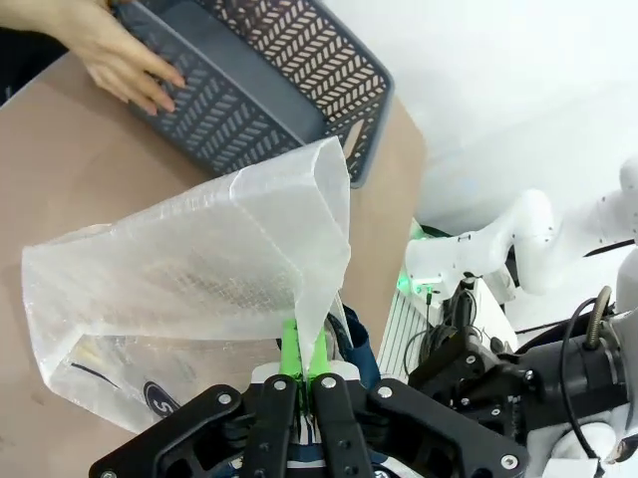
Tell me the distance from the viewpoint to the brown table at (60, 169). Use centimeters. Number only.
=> 27.4
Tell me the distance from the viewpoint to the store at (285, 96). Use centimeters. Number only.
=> 51.8
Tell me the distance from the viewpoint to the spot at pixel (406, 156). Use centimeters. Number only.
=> 77.7
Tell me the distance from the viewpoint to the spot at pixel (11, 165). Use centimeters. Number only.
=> 23.6
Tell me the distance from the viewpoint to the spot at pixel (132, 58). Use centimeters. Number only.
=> 23.9
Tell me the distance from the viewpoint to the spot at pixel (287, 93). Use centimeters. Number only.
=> 52.1
